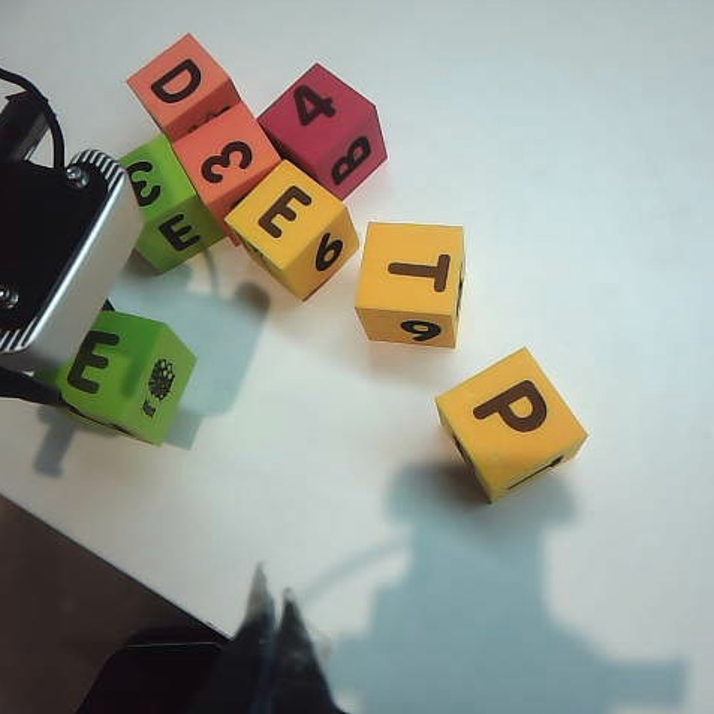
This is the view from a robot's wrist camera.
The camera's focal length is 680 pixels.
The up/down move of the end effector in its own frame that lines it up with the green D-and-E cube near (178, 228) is 7 centimetres down.
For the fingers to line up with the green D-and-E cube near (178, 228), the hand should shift 9 centimetres to the left.
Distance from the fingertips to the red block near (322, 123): 34 centimetres.
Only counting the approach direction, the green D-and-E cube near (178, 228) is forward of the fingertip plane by 32 centimetres.
